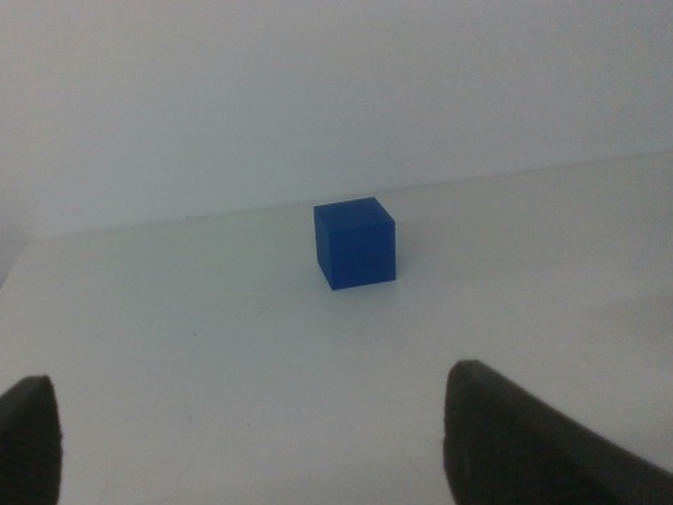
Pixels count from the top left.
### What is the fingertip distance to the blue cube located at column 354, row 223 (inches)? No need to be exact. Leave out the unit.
14

